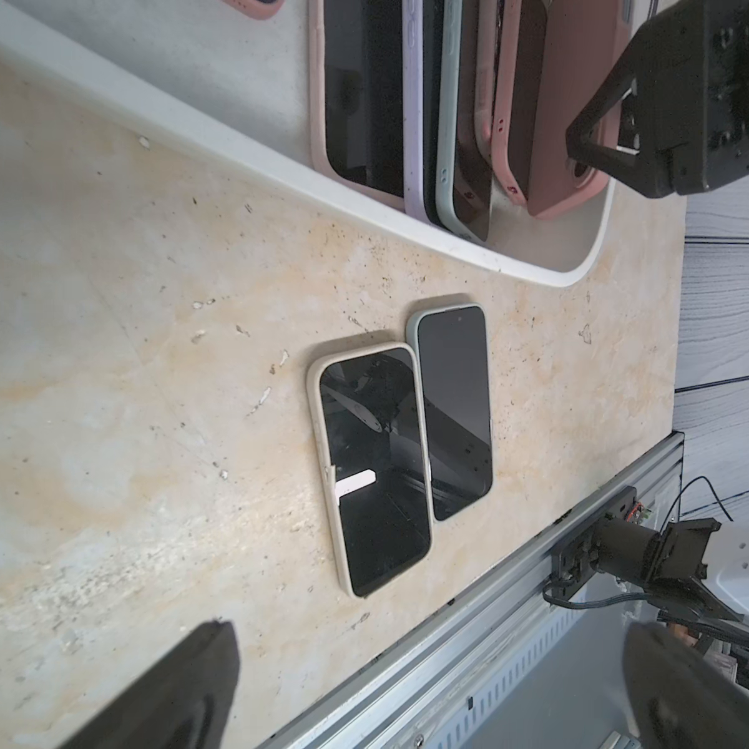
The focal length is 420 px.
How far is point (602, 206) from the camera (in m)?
0.274
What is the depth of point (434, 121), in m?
0.231
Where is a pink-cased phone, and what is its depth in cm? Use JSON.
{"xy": [313, 66], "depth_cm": 21.1}
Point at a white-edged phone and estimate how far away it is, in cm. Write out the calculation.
Position in the image: (363, 386)
Endpoints: (358, 349), (395, 577)
Size in the image = √((395 - 358)² + (577 - 349)²) = 231 px
Real size ≈ 14.7 cm
Distance = focal length × real size / size in the image = 420 × 14.7 / 231 = 26.7 cm
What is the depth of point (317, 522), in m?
0.252
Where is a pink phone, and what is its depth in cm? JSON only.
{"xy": [522, 32], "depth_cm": 25.0}
